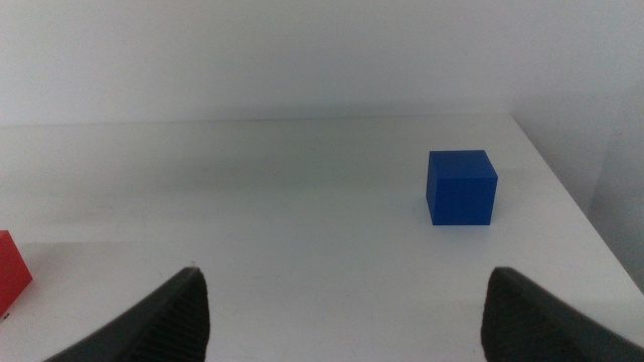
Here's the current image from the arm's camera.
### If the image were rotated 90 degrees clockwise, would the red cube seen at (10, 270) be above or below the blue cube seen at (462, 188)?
Above

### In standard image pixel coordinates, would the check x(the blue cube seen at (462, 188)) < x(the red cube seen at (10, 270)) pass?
No

